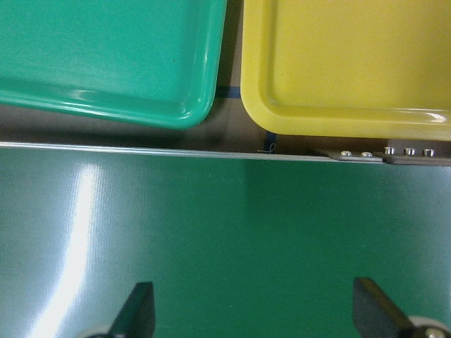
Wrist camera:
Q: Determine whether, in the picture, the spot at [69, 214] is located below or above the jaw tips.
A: Above.
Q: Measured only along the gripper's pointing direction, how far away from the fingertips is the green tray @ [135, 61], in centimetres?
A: Approximately 13.0 centimetres.
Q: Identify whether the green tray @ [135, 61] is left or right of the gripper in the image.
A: Left.
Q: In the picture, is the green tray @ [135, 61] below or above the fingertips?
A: Above.
